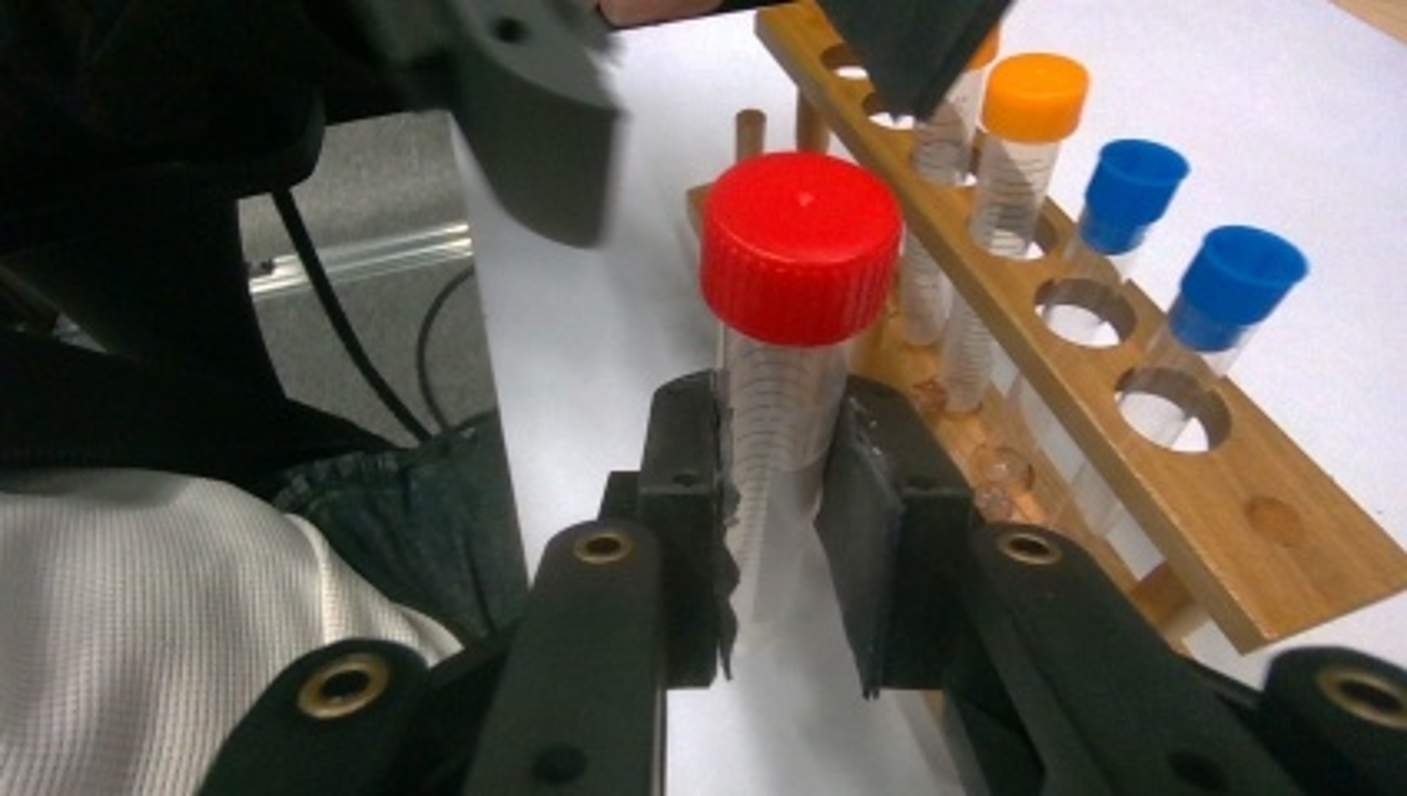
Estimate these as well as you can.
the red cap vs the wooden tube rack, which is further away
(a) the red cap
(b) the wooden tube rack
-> b
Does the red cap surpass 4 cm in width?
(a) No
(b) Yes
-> a
